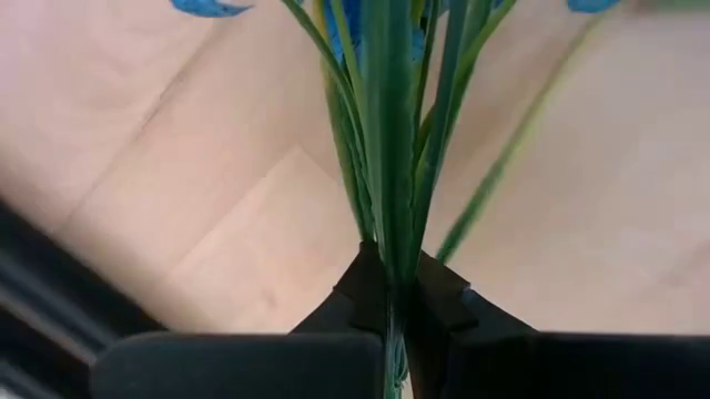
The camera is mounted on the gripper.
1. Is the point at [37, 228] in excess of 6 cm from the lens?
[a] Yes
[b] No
a
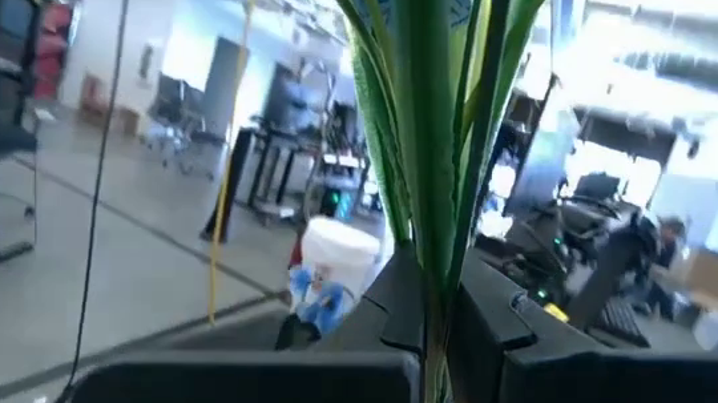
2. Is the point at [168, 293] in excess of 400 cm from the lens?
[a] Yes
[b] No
b
